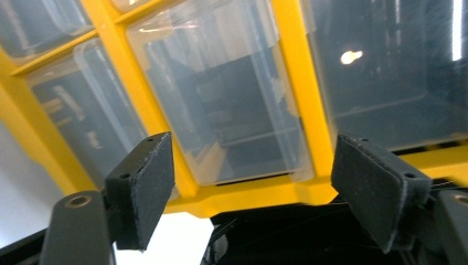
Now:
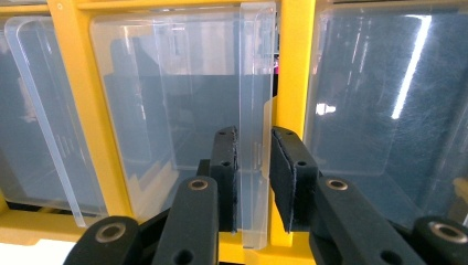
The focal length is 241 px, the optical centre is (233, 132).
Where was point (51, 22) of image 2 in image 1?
[100, 40]
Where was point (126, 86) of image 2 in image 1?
[162, 74]
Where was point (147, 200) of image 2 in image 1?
[203, 166]
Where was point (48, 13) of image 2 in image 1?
[96, 35]
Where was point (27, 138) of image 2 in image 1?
[105, 141]
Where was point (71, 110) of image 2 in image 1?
[129, 105]
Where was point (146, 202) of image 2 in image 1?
[203, 168]
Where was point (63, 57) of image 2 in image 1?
[114, 64]
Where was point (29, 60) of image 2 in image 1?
[93, 73]
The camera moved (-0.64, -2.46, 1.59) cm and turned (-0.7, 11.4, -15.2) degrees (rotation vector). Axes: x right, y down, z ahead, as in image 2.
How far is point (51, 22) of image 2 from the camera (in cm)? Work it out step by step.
Match in image 1: (100, 40)
Lens distortion: small
Without the rotation = (100, 40) rotated by (0.7, -11.4, 15.2) degrees = (64, -19)
Parallax in y = -19 - 22 = -41 px
Pixels from centre = -19 - 132 = -151 px
Depth = (focal length · move down - pixels from centre · move ahead) / parallax = (241 · (-2.46) - (-151) · 1.59) / (-41) = (-592.86 - (-240.09)) / (-41) = -352.77 / (-41) = 8.6 cm
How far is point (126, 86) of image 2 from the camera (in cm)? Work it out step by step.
Match in image 1: (162, 74)
Lens distortion: small
Without the rotation = (162, 74) rotated by (0.7, -11.4, 15.2) degrees = (126, 42)
Parallax in y = 42 - 86 = -44 px
Pixels from centre = 42 - 132 = -90 px
Depth = (focal length · move down - pixels from centre · move ahead) / parallax = (241 · (-2.46) - (-90) · 1.59) / (-44) = (-592.86 - (-143.1)) / (-44) = -449.76 / (-44) = 10.2 cm
